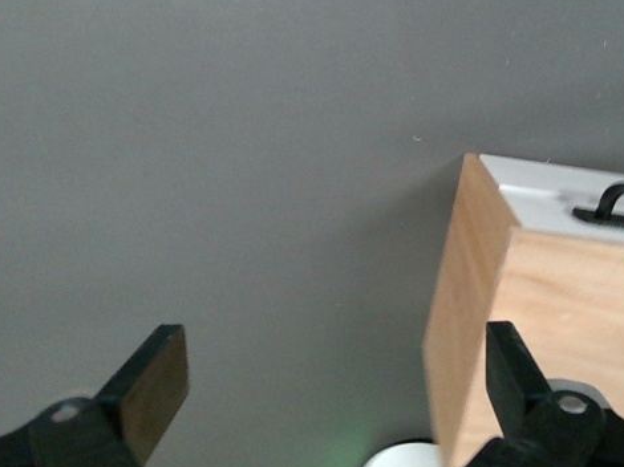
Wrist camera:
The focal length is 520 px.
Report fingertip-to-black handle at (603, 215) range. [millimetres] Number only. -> 314
